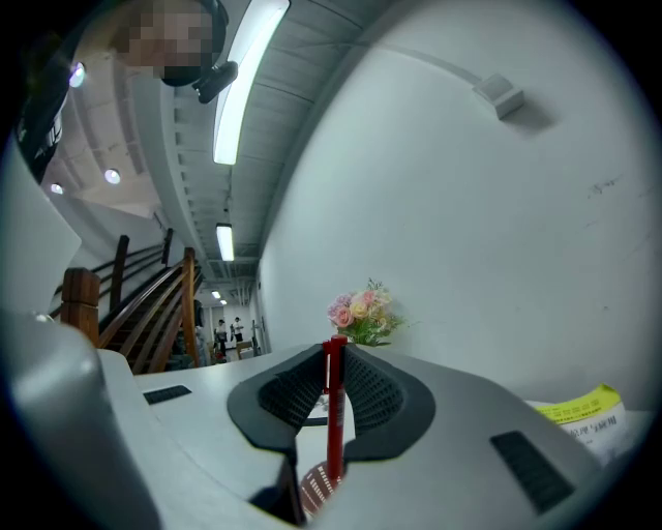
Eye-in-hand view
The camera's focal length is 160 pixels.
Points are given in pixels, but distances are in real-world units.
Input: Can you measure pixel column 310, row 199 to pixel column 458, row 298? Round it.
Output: ~0.9 m
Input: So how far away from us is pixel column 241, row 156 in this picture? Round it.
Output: ~1.3 m
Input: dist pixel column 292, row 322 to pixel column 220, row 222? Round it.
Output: ~2.2 m
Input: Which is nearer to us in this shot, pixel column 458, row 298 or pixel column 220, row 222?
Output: Pixel column 458, row 298
